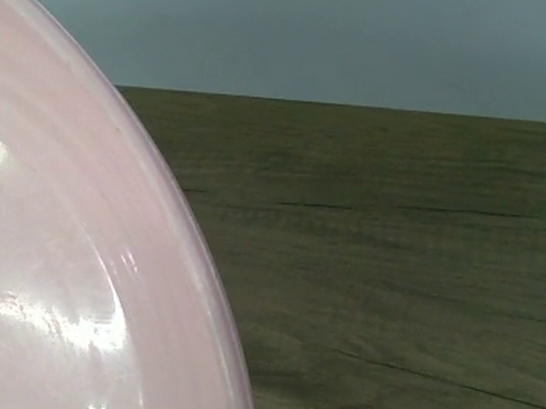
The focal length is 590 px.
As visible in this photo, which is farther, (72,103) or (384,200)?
(384,200)

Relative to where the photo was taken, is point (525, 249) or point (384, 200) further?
point (384, 200)

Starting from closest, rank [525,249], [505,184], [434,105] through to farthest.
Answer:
[525,249]
[505,184]
[434,105]

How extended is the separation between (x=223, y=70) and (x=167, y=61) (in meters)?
0.05

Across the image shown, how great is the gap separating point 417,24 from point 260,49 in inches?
4.34

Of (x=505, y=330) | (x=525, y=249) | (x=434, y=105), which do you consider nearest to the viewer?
(x=505, y=330)

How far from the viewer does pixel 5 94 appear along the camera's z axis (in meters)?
0.12

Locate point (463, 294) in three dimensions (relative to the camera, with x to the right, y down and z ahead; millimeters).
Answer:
(102, 49, 319)

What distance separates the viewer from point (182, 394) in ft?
0.39

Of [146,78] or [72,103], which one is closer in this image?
[72,103]

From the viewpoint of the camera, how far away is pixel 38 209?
128 millimetres

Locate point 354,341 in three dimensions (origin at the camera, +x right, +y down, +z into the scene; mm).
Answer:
(44, 75, 322)

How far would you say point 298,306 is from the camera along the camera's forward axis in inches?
13.48

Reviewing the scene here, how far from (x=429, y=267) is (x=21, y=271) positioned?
25.2 centimetres

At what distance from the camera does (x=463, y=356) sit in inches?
11.85

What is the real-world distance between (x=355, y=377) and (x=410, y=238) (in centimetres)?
8.8

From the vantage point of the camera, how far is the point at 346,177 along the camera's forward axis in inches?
15.12

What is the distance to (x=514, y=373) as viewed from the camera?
0.949ft

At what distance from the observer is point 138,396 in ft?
0.40

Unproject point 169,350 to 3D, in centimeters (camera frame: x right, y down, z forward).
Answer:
(-2.2, 3.1, 12.3)

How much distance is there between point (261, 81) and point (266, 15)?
0.202 ft

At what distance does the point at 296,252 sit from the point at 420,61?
136 mm

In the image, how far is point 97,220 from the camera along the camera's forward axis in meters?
0.13
